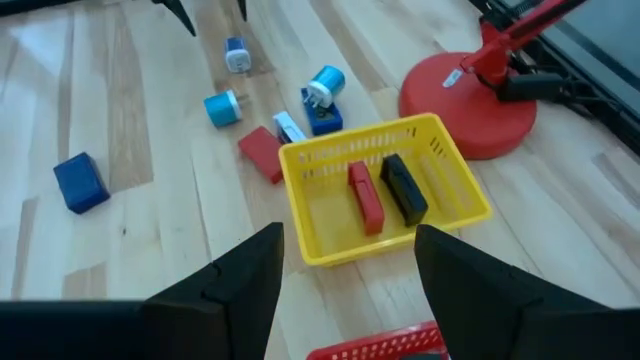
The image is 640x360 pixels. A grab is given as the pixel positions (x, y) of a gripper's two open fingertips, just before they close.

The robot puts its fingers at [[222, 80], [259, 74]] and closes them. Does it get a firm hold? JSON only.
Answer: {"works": false, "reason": "misses"}

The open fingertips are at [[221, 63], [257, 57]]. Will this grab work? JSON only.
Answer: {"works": true}

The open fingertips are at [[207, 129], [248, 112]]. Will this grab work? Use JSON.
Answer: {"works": true}

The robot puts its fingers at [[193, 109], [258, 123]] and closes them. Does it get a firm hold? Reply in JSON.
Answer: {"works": true}

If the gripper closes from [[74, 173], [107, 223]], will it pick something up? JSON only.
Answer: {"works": false, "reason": "finger_hits_object"}

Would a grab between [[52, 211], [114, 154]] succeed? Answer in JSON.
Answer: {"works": true}

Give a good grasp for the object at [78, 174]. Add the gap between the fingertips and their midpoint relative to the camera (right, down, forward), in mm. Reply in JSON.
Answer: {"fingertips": [[57, 199], [111, 170]], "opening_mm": 57, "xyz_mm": [-251, 3, 342]}

